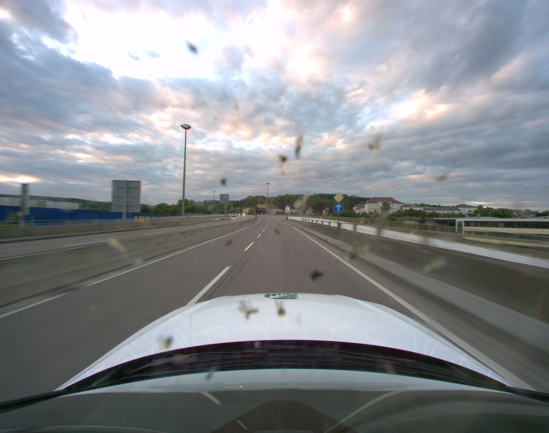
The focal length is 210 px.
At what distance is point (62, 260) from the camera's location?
5.34m

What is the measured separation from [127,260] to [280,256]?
5.27 metres

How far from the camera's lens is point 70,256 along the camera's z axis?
18.2 ft

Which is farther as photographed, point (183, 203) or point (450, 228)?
point (183, 203)

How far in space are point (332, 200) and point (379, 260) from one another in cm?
625

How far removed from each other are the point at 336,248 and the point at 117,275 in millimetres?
8014

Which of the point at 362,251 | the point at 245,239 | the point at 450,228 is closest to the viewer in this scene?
the point at 362,251

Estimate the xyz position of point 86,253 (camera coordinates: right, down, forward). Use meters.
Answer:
(-5.61, 1.09, 6.02)

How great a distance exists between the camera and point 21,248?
9272mm

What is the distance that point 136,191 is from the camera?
75.2ft

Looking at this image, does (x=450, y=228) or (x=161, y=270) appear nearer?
(x=161, y=270)

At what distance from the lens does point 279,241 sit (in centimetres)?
1258

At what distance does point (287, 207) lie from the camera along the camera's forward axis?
5867 cm

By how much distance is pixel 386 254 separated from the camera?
6321mm

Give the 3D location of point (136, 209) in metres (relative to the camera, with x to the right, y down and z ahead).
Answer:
(-15.77, -0.68, 22.87)

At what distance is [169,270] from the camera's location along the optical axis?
20.1 ft

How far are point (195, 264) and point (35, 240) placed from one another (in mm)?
12708

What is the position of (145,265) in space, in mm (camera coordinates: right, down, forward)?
(-4301, 1620, 6660)

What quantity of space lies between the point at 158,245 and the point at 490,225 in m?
83.1

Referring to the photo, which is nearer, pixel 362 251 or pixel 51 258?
pixel 51 258

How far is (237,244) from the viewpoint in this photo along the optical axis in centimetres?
1160

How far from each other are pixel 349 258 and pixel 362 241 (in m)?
1.29

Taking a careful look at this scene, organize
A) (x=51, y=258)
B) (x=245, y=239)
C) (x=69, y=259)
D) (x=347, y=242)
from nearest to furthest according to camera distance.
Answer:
(x=51, y=258) < (x=69, y=259) < (x=347, y=242) < (x=245, y=239)
